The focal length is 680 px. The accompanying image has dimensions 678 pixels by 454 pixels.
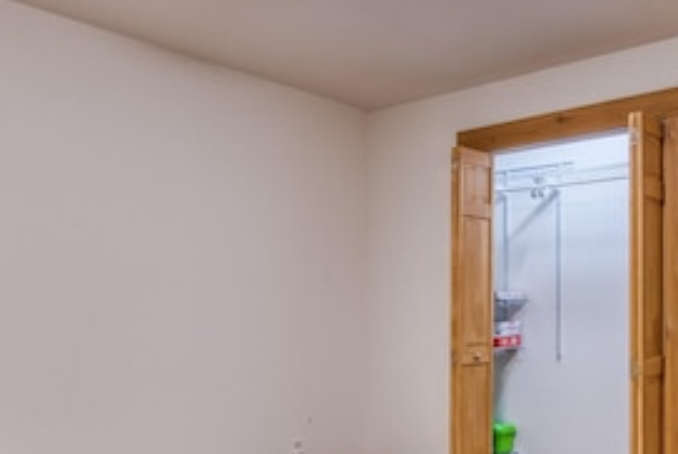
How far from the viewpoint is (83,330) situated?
3.29 m

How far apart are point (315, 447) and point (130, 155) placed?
1931 mm

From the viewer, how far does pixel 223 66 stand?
12.9ft

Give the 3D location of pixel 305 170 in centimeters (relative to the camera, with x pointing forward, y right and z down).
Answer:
(428, -16, -30)

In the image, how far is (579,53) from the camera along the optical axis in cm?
345

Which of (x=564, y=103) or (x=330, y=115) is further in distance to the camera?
(x=330, y=115)

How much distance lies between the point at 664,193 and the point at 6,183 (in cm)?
293

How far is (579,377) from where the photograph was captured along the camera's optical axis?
432cm

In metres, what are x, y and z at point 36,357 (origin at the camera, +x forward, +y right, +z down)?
(3.14, -1.27, 0.59)

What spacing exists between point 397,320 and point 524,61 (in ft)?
5.69

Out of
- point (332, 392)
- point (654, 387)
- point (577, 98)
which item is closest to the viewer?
point (654, 387)

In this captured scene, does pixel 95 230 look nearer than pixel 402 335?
Yes

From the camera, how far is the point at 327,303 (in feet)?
14.1

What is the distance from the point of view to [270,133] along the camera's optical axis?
413cm

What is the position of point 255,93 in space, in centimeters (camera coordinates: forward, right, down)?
(409, -42, -70)

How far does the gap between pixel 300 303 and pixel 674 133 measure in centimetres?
226

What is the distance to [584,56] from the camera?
349cm

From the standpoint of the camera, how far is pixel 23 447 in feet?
9.95

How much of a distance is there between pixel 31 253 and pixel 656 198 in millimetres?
2827

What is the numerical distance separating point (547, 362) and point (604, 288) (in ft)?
2.21

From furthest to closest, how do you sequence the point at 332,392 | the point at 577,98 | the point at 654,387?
the point at 332,392 > the point at 577,98 > the point at 654,387

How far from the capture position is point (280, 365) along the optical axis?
3986 millimetres

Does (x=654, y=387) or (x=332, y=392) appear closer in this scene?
(x=654, y=387)
